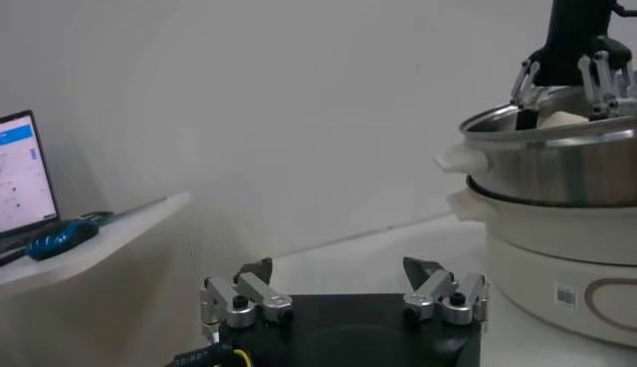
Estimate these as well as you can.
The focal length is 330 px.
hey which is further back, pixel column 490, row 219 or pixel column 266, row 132 pixel column 266, row 132
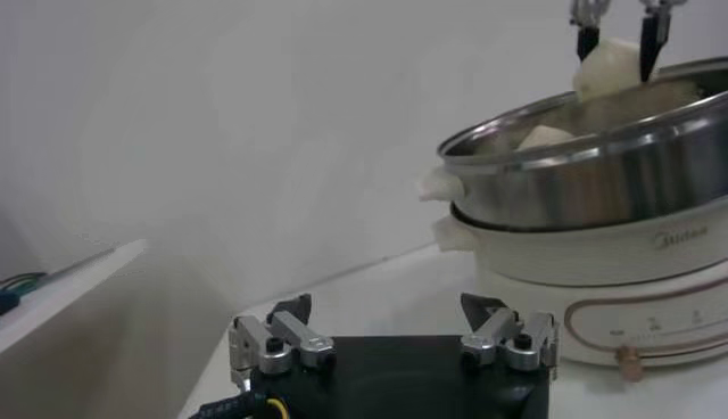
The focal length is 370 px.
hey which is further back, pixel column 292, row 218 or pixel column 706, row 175 pixel column 292, row 218
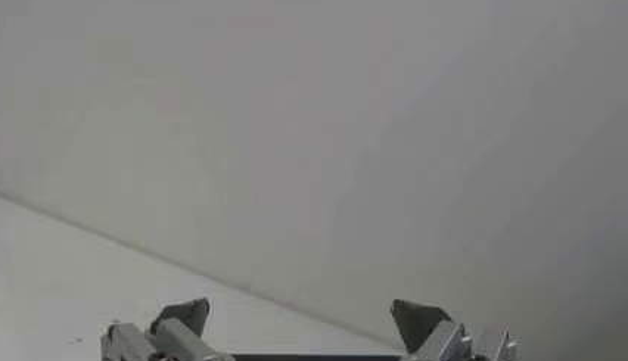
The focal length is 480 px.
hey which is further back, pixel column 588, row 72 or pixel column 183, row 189 pixel column 183, row 189
